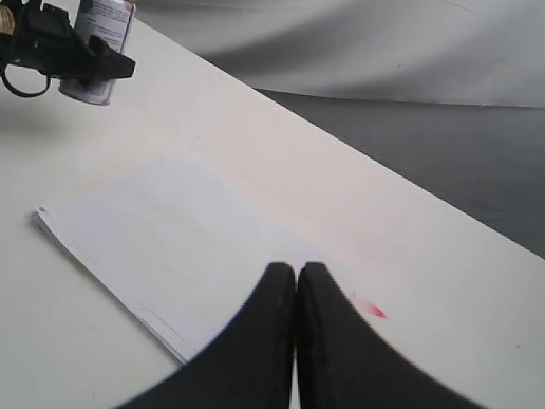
Query: Going by depth from the camera, is point (x=539, y=114) the nearer one relative to point (x=192, y=205)?
Result: no
Query: depth check: point (x=162, y=240) beyond point (x=448, y=78)?
Result: no
Query: please estimate depth for point (x=57, y=0)
Measure in cm.
Result: Somewhere near 105.4 cm.
Query: How far off is point (x=500, y=161) from whoever took this picture? Measure in cm.
Result: 101.9 cm from the camera.
Query: What's the camera's distance to point (x=353, y=38)? Measure in cm.
Result: Its depth is about 107.2 cm.
